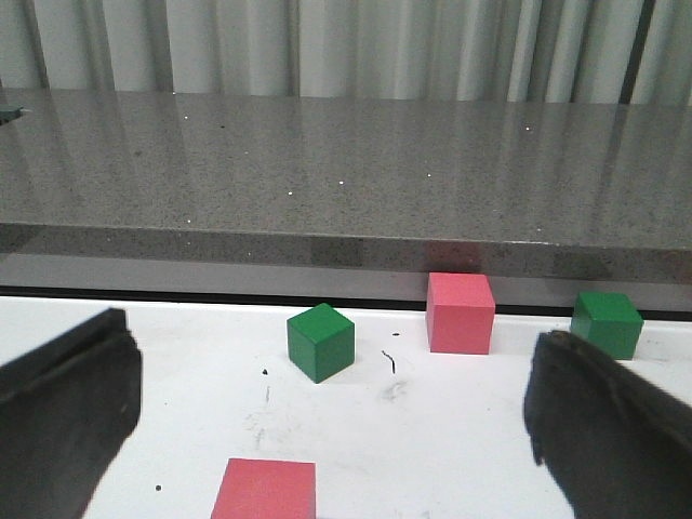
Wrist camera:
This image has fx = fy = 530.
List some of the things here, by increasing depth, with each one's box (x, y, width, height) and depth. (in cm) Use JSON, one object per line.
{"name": "red cube", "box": [211, 458, 105, 61], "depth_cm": 33.8}
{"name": "green cube", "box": [288, 304, 67, 79], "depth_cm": 48.8}
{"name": "red cube", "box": [426, 272, 69, 83], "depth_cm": 51.6}
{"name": "green cube", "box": [571, 292, 72, 68], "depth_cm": 51.8}

